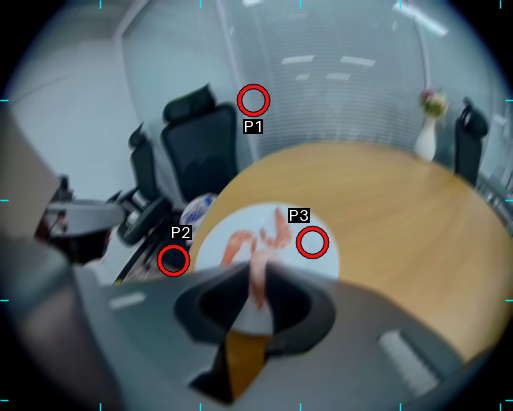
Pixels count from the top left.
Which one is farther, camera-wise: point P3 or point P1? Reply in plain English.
Point P1 is further.
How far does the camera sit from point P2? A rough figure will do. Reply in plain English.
Maybe 472 mm.
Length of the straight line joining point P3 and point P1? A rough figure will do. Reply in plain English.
They're about 729 mm apart.
